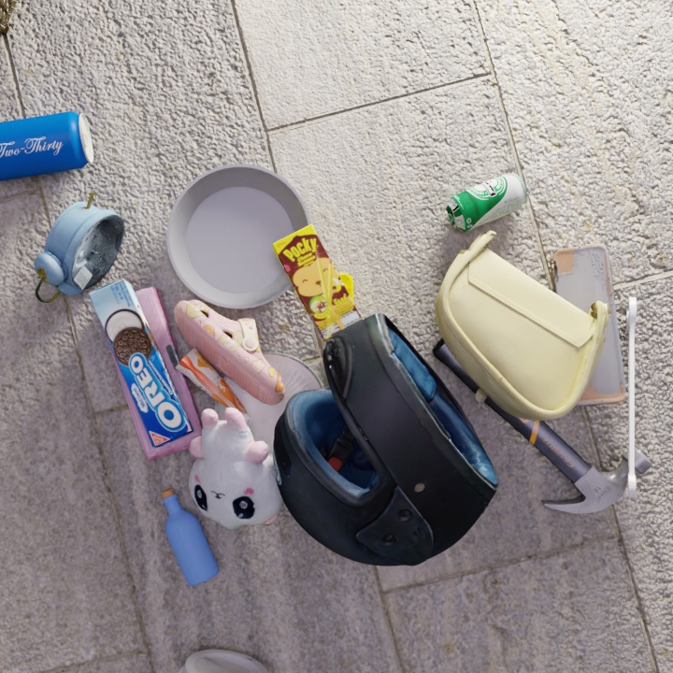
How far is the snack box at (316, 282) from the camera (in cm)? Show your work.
Opposite edges: (295, 231), (346, 326)
Actual span ≈ 14.4 cm
Span in the image = √((346 - 295)² + (326 - 231)²) = 108 px
Focal length ≈ 860 px
Distance from the camera = focal length · actual span / span in the image = 860 · 14.4 / 108 = 114.7 cm
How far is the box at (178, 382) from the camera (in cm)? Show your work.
Opposite edges: (138, 290), (188, 446)
Actual span ≈ 22.9 cm
Span in the image = √((188 - 138)² + (446 - 290)²) = 164 px
Distance from the camera = focal length · actual span / span in the image = 860 · 22.9 / 164 = 120.1 cm
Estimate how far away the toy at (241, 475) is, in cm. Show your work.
Opposite edges: (230, 407), (230, 529)
Actual span ≈ 16.1 cm
Span in the image = 529 - 407 = 122 px
Distance from the camera = focal length · actual span / span in the image = 860 · 16.1 / 122 = 113.5 cm
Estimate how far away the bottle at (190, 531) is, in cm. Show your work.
Opposite edges: (166, 489), (205, 581)
Actual span ≈ 13.8 cm
Span in the image = √((205 - 166)² + (581 - 489)²) = 100 px
Distance from the camera = focal length · actual span / span in the image = 860 · 13.8 / 100 = 118.7 cm
